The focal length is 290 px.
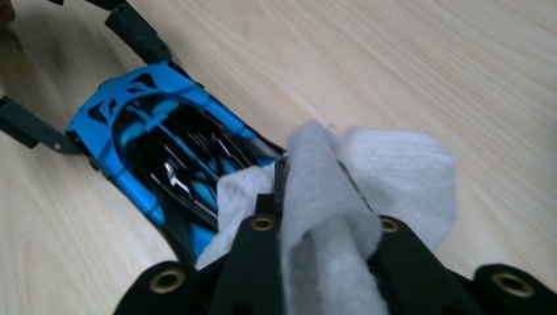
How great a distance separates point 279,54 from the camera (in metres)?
0.19

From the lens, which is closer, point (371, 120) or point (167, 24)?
point (371, 120)

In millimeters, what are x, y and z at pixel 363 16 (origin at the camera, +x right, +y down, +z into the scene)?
(62, -104, 209)

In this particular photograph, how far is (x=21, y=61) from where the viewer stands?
0.19 metres

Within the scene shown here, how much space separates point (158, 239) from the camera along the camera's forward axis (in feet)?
0.46

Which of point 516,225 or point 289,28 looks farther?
point 289,28

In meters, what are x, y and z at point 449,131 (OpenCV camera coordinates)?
(0.099, -0.015, 0.164)

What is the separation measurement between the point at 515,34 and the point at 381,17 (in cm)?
9.2

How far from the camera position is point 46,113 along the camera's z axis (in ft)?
0.57

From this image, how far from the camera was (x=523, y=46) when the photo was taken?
193 mm

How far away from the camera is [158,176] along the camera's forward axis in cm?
12.7

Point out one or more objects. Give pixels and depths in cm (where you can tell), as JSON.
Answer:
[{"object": "car", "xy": [158, 143], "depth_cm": 13.2}, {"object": "bunched white wipe", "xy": [394, 171]}]

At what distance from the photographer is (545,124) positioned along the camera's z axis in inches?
6.49

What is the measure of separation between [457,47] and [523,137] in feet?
0.24

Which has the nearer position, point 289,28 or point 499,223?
point 499,223

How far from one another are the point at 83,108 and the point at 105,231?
0.07 metres

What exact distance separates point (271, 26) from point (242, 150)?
0.12 metres

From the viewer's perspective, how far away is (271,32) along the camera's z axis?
7.99 inches
